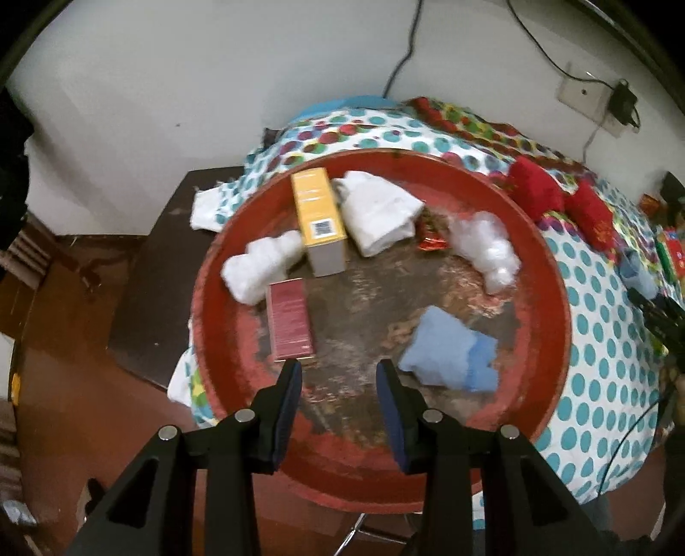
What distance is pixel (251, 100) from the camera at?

369 mm.

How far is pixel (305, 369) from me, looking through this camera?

200 mm.

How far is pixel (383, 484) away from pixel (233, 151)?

631 mm.

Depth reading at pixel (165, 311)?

392 mm.

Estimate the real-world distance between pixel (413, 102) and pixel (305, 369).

389 mm.

